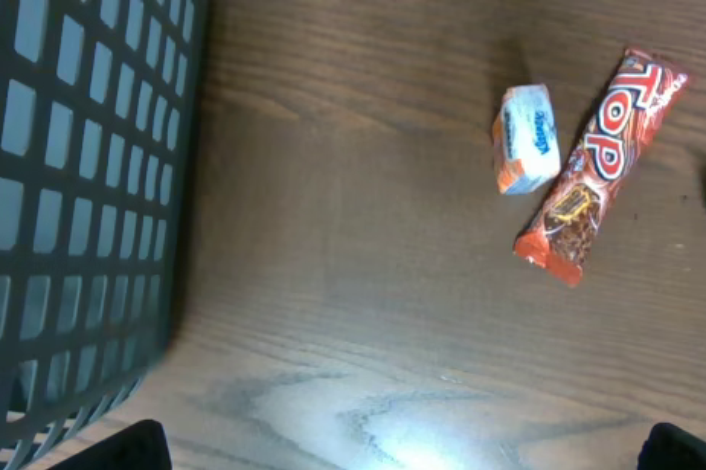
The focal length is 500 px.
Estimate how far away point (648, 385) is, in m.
0.356
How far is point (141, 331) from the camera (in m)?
0.317
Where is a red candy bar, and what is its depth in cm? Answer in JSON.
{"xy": [554, 243], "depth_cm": 34.0}
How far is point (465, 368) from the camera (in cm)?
36.2
